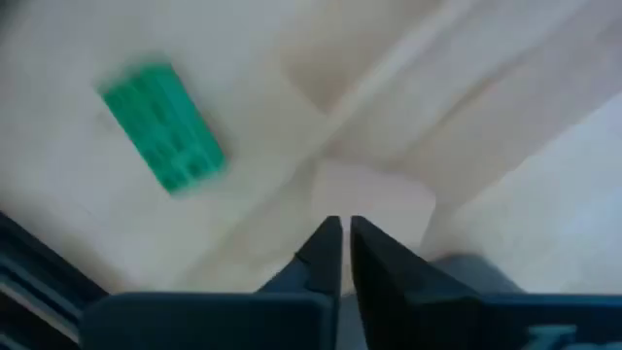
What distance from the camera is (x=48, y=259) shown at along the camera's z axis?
20.7 centimetres

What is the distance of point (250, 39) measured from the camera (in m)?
0.170

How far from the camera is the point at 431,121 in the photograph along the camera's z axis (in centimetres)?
18.1

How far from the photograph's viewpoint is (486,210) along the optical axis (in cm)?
19.6

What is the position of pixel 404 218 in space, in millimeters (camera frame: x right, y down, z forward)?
(58, 26, 200)

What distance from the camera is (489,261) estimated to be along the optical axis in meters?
0.207

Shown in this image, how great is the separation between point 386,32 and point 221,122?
10.5 cm

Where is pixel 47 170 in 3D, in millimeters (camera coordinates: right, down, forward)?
(-169, -5, 196)

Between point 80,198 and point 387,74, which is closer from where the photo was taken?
point 387,74

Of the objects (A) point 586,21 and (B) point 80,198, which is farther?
(B) point 80,198

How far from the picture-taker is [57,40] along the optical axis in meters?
0.173

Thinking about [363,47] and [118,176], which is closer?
[363,47]

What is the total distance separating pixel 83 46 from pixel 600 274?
35.0 cm

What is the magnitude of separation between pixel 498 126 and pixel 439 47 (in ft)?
0.189

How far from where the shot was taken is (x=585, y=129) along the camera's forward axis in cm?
17.9

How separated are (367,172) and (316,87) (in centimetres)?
5.9

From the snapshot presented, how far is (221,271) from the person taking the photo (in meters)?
0.216

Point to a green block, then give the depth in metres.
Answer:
[163, 127], 0.175 metres
